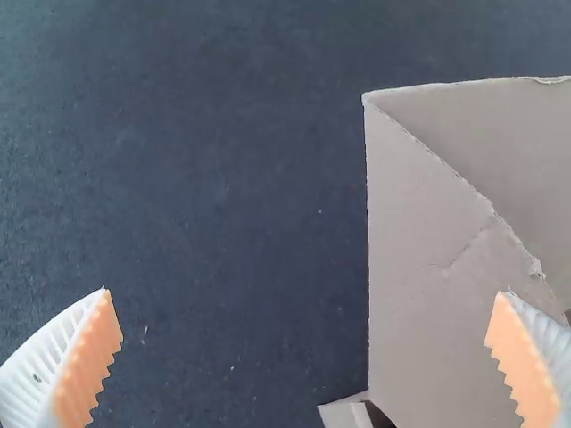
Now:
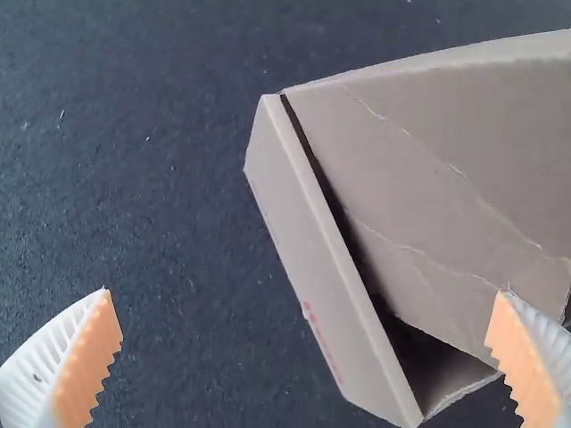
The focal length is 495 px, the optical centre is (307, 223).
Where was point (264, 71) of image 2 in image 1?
[338, 308]
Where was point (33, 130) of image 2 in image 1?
hidden
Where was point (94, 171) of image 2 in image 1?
[180, 391]
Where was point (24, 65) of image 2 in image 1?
[98, 262]
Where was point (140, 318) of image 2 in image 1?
out of view
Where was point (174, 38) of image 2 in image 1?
[254, 264]
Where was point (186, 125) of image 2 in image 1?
[267, 359]
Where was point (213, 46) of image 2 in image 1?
[292, 278]
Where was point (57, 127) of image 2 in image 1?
[141, 341]
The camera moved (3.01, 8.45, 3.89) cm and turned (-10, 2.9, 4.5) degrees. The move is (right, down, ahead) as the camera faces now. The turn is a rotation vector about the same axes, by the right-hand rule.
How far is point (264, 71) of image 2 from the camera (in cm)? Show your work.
Match in image 1: (338, 308)
Lens distortion: too large to triangulate
Estimated depth: about 26.7 cm
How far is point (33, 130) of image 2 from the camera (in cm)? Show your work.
Match in image 1: hidden, so can't triangulate
Estimated depth: about 23.3 cm
